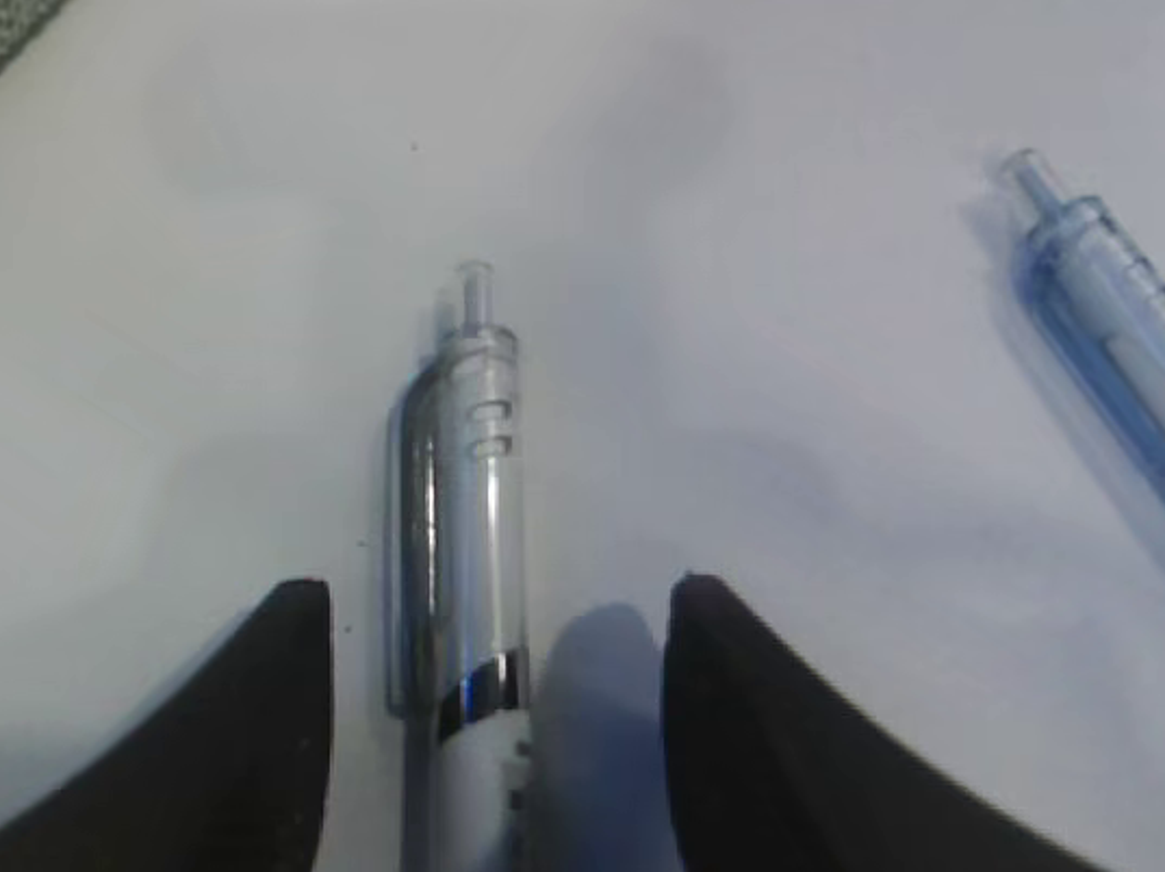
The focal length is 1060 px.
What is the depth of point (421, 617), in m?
0.126
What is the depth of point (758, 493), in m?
0.138
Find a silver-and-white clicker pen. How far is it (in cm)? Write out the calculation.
Location: (465, 662)
Edges: (402, 597), (524, 594)
Apparent span = √((524 - 402)² + (597 - 594)²) = 122 px
Physical span ≈ 1.5 cm
Depth = focal length · physical span / apparent span = 1060 · 1.5 / 122 = 13.0 cm
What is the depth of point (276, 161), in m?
0.164
